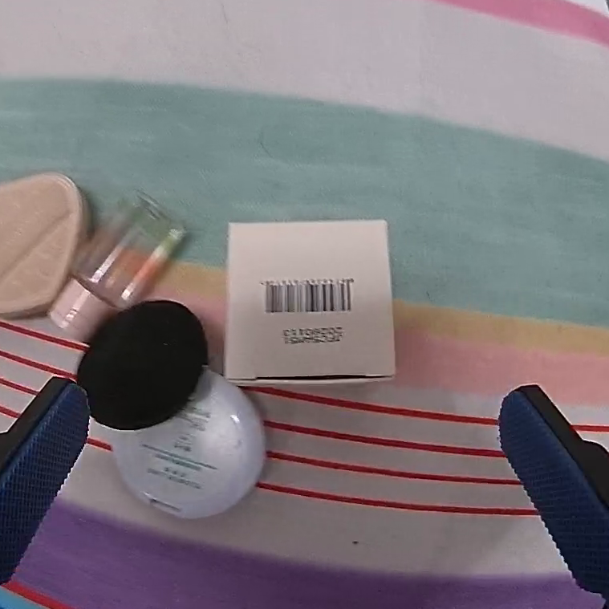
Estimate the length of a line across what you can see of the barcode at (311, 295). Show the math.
Physical size ~ 2.5 cm
Opposite edges: (266, 297), (351, 294)
Size in the image = sqrt((351 - 266)**2 + (297 - 294)**2) = 85 px
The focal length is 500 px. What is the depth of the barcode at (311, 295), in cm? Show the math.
Distance from the camera = focal length * physical size / size in the image = 500 * 2.5 / 85 = 14.7 cm
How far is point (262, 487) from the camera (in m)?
0.168
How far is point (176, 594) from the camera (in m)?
0.154
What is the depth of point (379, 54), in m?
0.229
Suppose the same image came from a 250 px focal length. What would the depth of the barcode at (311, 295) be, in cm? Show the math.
Distance from the camera = focal length * physical size / size in the image = 250 * 2.5 / 85 = 7.4 cm
